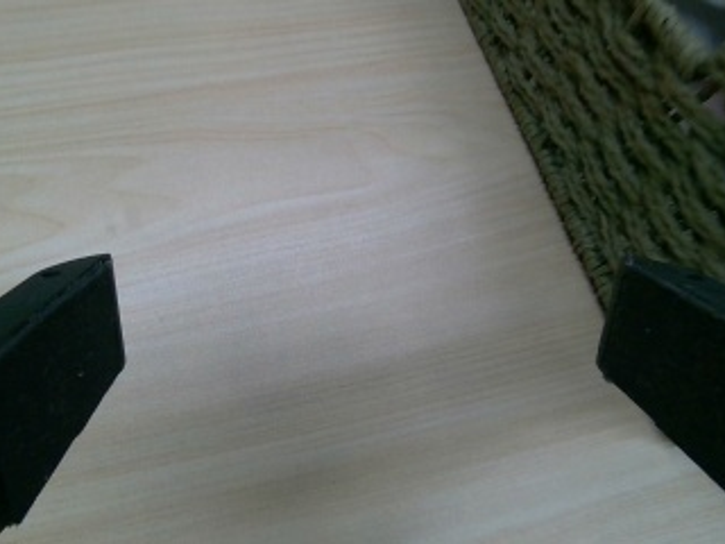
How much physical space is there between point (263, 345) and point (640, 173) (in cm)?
12.8

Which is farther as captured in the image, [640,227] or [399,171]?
[399,171]

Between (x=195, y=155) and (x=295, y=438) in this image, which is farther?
(x=195, y=155)

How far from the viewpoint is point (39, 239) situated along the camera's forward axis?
0.165m

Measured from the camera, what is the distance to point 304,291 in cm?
17.1

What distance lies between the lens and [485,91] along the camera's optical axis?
0.708 feet

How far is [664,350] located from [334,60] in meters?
0.179

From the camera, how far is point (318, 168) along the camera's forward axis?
19.0cm

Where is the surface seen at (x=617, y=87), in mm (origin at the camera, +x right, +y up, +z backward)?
(77, 56, -155)

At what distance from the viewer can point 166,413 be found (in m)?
0.150

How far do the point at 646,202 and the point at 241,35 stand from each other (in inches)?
6.77

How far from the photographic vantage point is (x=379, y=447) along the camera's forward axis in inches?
6.09

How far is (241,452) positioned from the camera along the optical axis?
0.488ft

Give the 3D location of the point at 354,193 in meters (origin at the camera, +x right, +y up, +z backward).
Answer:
(-0.003, 0.030, -0.188)

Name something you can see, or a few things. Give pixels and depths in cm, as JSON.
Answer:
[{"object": "basket wall", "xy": [642, 148], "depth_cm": 15.1}]

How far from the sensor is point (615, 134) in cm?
16.0

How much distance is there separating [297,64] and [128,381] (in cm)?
14.5

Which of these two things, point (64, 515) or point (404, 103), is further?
point (404, 103)
